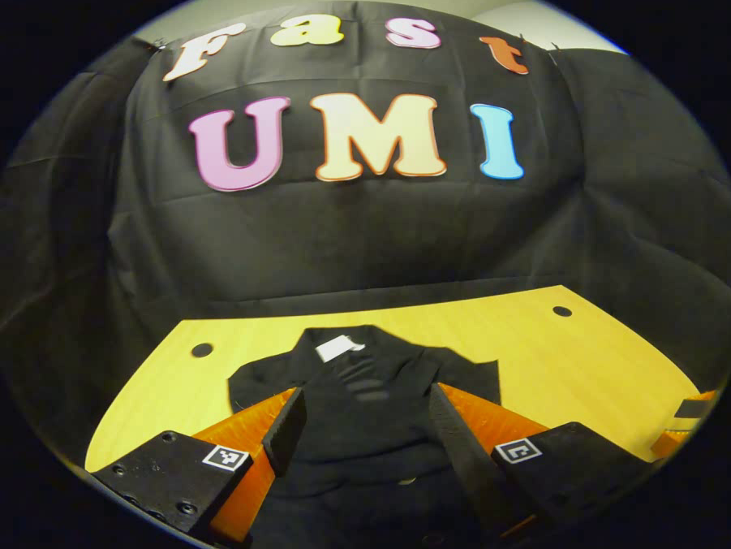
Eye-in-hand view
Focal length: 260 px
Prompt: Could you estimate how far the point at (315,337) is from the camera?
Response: About 437mm.

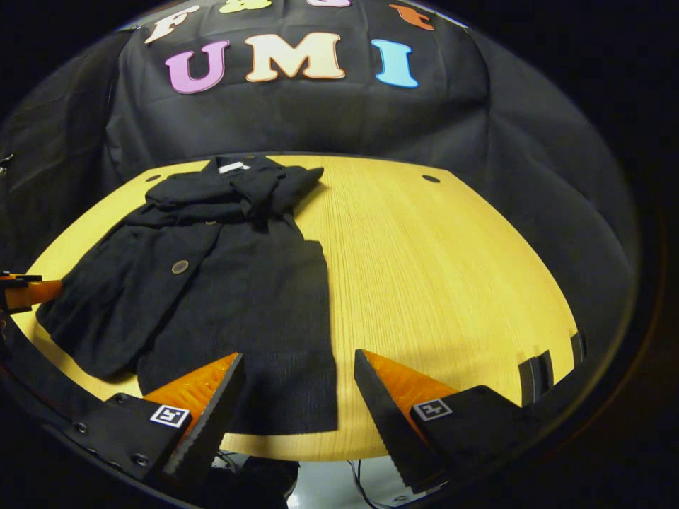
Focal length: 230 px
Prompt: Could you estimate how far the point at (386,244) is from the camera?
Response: About 325mm.

